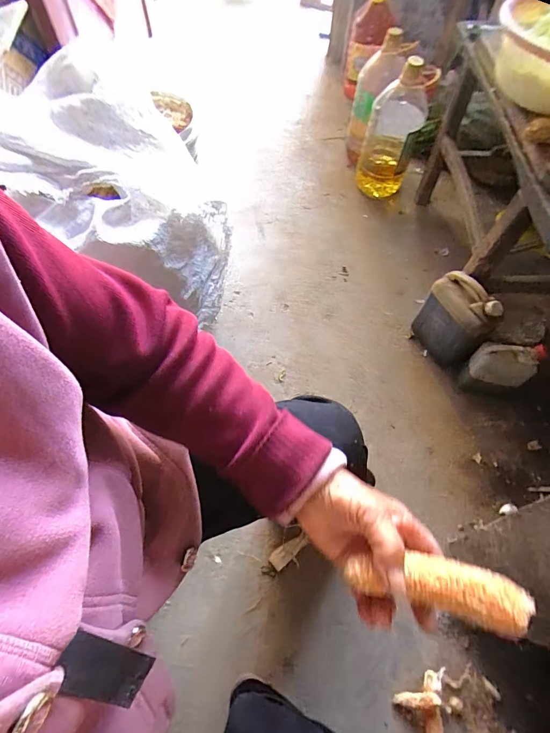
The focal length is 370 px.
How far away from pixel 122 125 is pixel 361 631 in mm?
976

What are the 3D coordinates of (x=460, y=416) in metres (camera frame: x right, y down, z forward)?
(0.448, 0.120, 0.893)

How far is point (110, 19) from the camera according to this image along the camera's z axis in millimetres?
1305

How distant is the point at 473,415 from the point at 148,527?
0.81m

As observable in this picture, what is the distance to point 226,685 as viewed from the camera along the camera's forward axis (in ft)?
2.10

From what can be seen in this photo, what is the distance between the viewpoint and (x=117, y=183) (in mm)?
556

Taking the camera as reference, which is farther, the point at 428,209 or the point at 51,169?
the point at 428,209

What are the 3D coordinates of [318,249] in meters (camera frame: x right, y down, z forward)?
(0.136, -0.365, 1.149)

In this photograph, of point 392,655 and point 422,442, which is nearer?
point 392,655

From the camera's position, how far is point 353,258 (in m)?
1.14

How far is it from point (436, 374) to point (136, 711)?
88.4cm

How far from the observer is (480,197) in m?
1.26

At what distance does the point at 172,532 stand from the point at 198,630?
0.48 metres

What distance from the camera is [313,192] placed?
128.0cm

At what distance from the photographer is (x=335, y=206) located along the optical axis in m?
1.23

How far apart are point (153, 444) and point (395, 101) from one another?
48.51 inches

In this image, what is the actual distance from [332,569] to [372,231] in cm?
98.8

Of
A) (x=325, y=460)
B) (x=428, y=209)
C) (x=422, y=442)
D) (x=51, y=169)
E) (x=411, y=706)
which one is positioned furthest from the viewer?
(x=428, y=209)

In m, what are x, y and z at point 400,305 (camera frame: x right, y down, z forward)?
(0.361, -0.176, 1.059)

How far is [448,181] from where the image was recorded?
1.20 meters

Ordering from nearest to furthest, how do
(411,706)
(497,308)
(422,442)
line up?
(411,706)
(497,308)
(422,442)

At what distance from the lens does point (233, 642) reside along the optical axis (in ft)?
2.21

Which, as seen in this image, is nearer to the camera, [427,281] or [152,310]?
[152,310]
